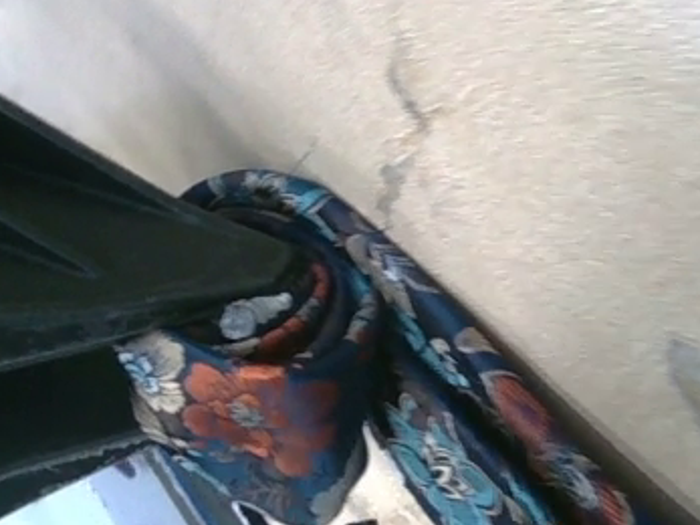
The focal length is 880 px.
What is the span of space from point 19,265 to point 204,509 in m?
0.309

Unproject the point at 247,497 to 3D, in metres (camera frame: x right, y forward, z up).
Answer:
(-0.021, 0.180, -0.048)

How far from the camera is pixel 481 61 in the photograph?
0.125 meters

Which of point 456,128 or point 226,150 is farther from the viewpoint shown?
point 226,150

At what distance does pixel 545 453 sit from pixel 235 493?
70 mm

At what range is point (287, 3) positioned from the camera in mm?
170

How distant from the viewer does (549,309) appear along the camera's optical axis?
0.441 ft

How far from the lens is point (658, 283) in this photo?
110 mm

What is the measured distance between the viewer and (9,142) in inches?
7.69

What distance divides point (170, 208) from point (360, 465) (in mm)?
66

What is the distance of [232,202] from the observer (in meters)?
0.199

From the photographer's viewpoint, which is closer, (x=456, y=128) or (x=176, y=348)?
(x=456, y=128)

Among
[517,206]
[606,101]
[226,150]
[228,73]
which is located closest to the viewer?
[606,101]

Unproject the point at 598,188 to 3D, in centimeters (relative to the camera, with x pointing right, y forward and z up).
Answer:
(3.3, 11.4, 1.0)

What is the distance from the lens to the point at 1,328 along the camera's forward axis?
0.167m

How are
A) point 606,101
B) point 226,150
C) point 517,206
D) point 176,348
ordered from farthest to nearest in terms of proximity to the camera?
point 226,150 > point 176,348 > point 517,206 > point 606,101

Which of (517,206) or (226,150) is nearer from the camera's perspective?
(517,206)

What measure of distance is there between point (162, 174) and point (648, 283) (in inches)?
8.18

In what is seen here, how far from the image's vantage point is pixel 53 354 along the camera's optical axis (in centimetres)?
17.2

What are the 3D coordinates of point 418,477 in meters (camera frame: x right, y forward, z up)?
(0.015, 0.180, -0.045)

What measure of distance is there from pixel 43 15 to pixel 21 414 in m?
0.202

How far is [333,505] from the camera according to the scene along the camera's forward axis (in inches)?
7.04
